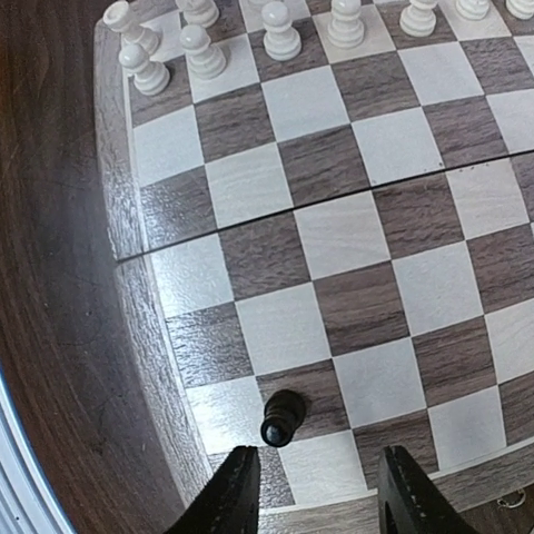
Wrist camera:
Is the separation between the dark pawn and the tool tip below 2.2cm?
no

